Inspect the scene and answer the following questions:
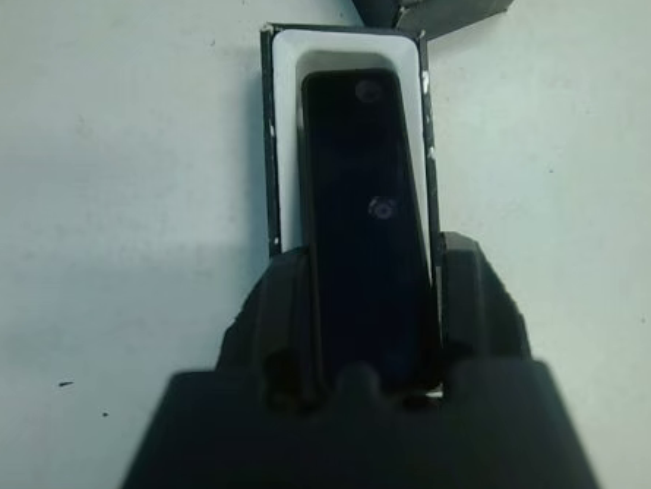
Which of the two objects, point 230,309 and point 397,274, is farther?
point 230,309

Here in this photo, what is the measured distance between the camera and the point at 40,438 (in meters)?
0.13

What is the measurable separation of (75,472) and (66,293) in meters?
0.05

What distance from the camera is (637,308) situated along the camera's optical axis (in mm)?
143

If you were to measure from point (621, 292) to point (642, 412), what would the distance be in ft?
0.14

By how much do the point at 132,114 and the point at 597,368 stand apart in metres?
0.17

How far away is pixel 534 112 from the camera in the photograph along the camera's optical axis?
151mm

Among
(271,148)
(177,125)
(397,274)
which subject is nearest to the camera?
(397,274)

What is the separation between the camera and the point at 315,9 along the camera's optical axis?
0.15m

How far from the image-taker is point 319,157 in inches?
4.51

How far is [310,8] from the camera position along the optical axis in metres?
0.15

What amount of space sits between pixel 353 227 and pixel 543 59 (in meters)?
0.11

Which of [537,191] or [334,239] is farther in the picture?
[537,191]

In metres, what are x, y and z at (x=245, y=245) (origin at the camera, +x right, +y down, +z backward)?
(-0.025, 0.000, -0.139)

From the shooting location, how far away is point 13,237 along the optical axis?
5.38 inches

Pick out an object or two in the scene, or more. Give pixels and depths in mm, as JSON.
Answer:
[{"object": "shallow rectangular box", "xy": [278, 141], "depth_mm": 123}]

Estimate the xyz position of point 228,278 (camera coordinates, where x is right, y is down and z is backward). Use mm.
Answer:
(-30, 11, -137)

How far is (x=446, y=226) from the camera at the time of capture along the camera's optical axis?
143 mm
